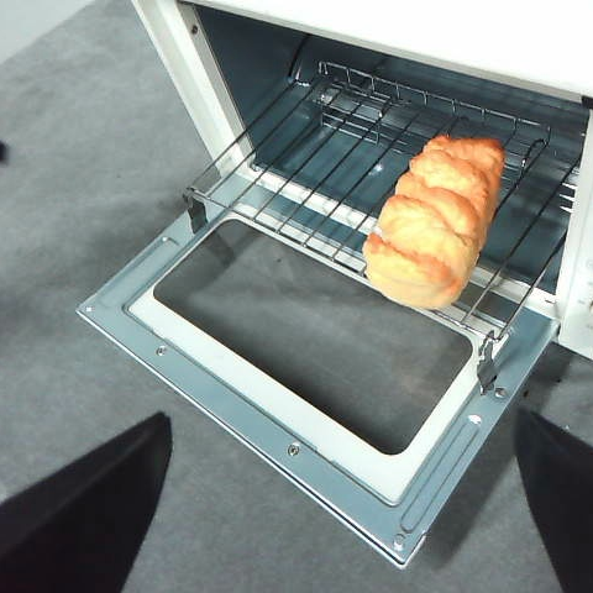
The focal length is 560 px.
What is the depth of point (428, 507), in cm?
29.6
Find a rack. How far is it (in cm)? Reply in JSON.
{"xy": [355, 129], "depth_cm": 49.4}
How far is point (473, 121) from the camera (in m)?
0.43
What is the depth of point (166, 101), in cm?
63.5
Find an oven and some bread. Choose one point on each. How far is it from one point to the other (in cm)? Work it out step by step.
Oven: at (372, 398), depth ≈ 37.7 cm
Bread: at (424, 246), depth ≈ 28.5 cm
Offset in the image plane ≈ 9.8 cm
Depth offset = 37.7 - 28.5 = 9.2 cm
Distance = sqrt(offset in the image plane^2 + depth offset^2) = sqrt(9.8^2 + 9.2^2) = 13.4 cm
